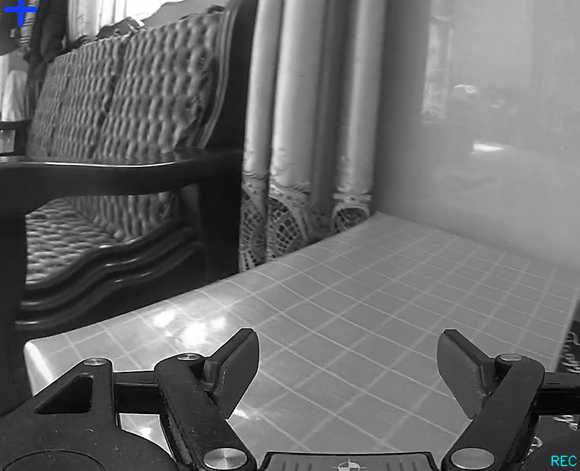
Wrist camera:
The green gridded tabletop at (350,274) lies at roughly 44.6 cm from the camera.
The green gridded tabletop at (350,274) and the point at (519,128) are 33.0 cm apart.
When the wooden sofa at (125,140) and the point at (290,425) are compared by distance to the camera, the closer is the point at (290,425).
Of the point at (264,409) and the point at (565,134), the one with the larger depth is the point at (565,134).
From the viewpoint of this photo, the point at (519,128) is 51.7 cm away.
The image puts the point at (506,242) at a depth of 56.4 cm.
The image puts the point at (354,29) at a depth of 58.6 cm.
